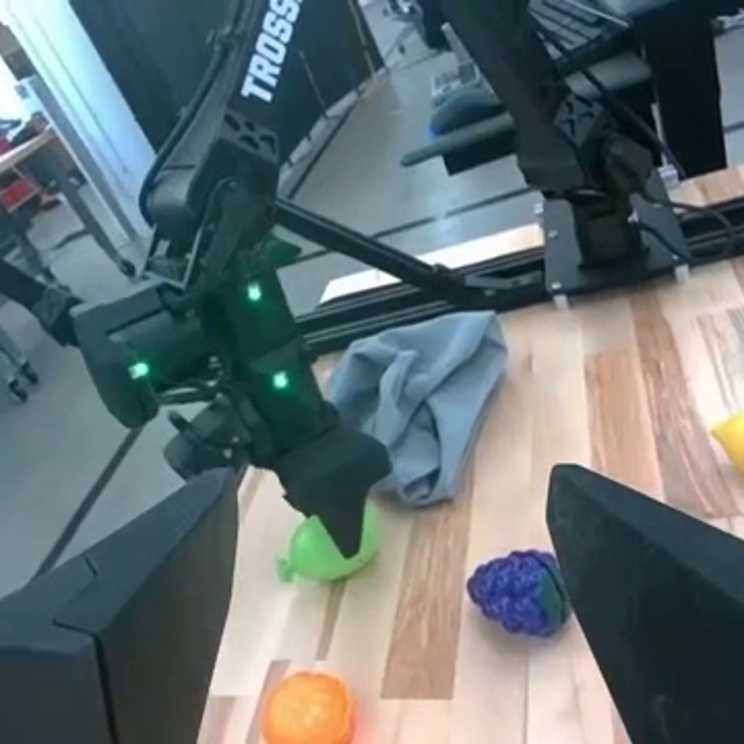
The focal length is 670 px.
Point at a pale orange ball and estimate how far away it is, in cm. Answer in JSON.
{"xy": [308, 705], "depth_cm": 38.9}
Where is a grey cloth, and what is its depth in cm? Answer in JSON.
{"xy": [414, 381], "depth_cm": 55.2}
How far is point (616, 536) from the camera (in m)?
0.084
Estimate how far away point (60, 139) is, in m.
4.265
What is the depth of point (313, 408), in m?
0.443
